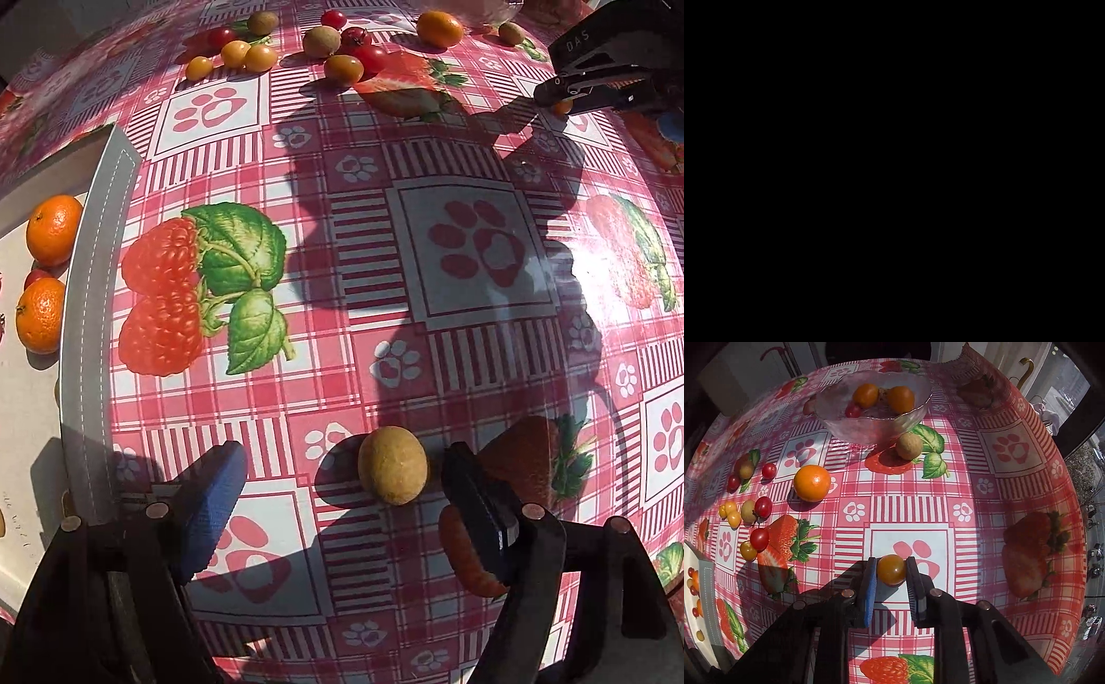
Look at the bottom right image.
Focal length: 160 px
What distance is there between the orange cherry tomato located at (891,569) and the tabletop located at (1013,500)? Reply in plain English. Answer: distance from the orange cherry tomato located at (891,569) to the tabletop located at (1013,500) is roughly 5.5 in
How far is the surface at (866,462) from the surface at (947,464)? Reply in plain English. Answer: Measured point to point, the surface at (866,462) and the surface at (947,464) are 3.3 in apart.
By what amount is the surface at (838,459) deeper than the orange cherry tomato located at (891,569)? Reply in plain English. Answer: Relative to the camera, the surface at (838,459) is deeper than the orange cherry tomato located at (891,569) by 1.9 in.
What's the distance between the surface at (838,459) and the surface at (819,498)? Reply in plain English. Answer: A string stretched from the surface at (838,459) to the surface at (819,498) would measure 2.1 in.
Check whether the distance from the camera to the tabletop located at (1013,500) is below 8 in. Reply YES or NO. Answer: YES
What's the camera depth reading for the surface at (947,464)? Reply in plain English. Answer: From the viewpoint of this photo, the surface at (947,464) is 6.0 in away.
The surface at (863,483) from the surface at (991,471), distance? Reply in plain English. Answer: Going straight from the surface at (863,483) to the surface at (991,471) covers 5.4 in.
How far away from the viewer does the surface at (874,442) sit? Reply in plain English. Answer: The depth at the surface at (874,442) is 5.7 in.
